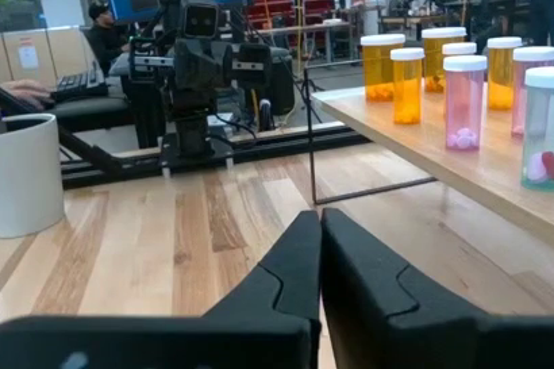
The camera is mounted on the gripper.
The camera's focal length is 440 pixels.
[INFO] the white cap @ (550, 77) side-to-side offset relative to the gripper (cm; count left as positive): -12.6
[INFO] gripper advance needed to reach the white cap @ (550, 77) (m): 0.118
